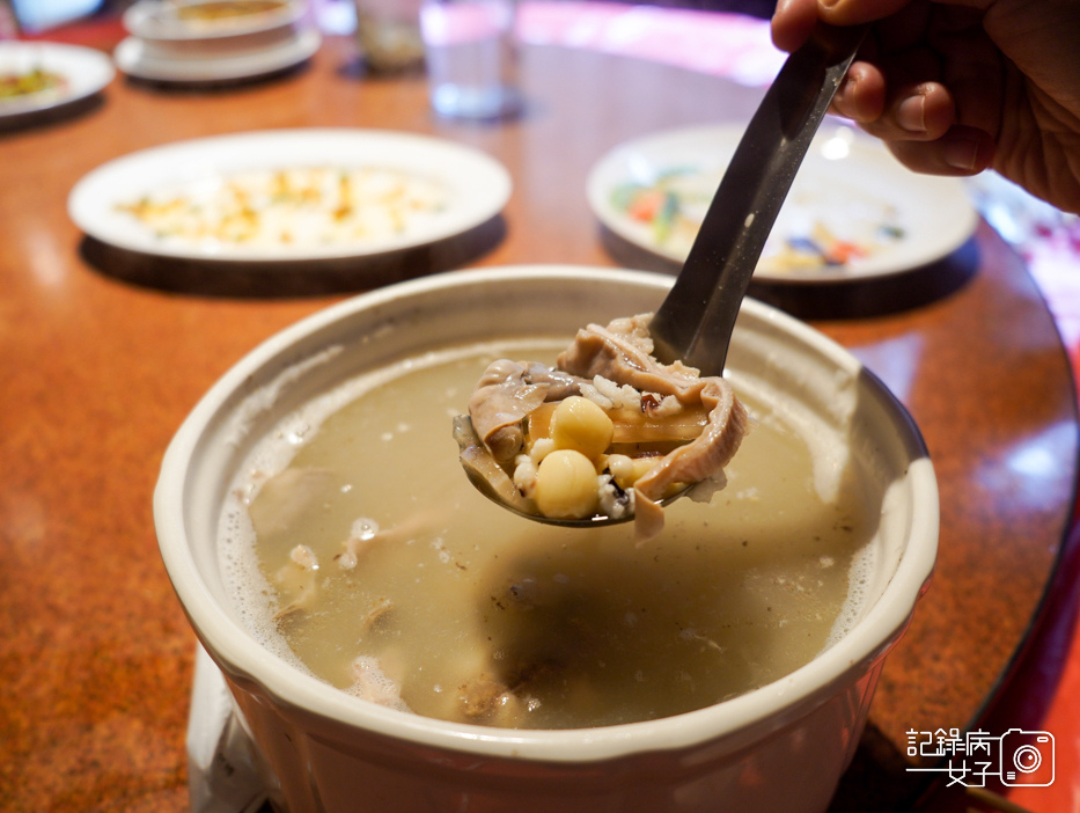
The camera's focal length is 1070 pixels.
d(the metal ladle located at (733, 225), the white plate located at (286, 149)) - 45.2 cm
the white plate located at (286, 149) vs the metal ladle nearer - the metal ladle
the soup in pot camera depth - 31.5 cm
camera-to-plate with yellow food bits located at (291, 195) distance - 63.7 cm
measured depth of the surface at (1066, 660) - 37.7 cm
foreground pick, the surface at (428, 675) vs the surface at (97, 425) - the surface at (428, 675)
